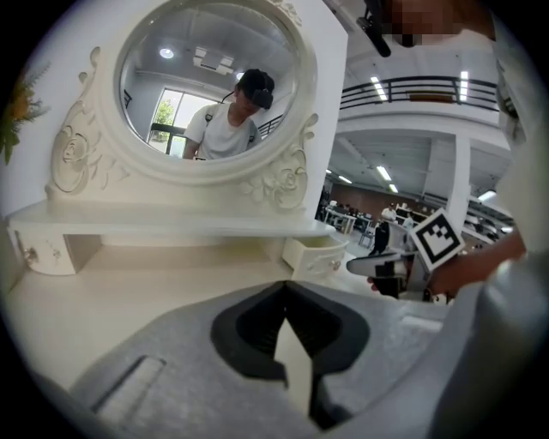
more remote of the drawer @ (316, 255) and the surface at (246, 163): The surface at (246, 163)
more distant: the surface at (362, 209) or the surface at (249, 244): The surface at (362, 209)
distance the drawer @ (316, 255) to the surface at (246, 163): 0.24 m
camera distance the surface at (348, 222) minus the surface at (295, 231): 4.35 m
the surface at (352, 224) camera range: 4.56 m
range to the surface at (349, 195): 4.59 m
